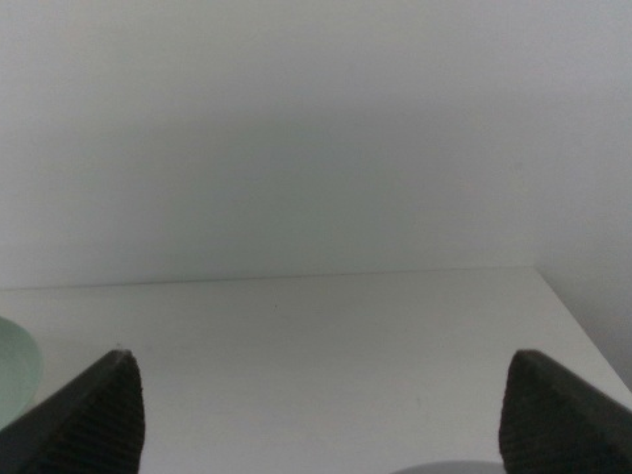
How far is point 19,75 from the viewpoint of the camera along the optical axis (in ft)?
1.897

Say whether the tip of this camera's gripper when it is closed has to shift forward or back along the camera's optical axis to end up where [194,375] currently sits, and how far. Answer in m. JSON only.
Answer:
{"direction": "forward", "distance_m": 0.374}

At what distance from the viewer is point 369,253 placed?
2.146ft

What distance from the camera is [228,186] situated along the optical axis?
623 mm

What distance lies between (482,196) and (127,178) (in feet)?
1.225

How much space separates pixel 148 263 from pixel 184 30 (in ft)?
0.824

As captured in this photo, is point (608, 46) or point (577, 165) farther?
point (577, 165)

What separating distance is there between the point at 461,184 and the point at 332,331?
0.210 meters

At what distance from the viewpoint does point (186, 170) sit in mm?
616

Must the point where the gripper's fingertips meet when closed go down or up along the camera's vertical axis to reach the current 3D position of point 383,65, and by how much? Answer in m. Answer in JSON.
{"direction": "up", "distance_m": 0.200}

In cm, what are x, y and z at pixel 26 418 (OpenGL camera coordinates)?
(-4.3, -2.7, -8.7)

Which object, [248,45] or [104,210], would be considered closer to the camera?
[248,45]

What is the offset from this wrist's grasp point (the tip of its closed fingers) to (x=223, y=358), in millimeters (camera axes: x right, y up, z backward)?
(-82, -74, -397)

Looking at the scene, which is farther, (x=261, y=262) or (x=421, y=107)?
(x=261, y=262)

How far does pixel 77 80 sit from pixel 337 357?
0.370 meters

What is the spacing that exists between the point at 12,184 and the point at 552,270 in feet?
1.928

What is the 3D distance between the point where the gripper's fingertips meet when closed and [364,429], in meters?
0.322

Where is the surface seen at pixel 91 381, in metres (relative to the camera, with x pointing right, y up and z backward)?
(-0.038, -0.024, -0.099)

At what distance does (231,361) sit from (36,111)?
325 mm

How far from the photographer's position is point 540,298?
600 mm

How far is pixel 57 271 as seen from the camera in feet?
2.149

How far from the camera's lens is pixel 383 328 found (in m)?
0.555

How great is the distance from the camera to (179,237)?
0.643m

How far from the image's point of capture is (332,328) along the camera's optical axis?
559mm

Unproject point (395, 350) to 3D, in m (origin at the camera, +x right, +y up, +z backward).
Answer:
(0.068, -0.098, -0.518)
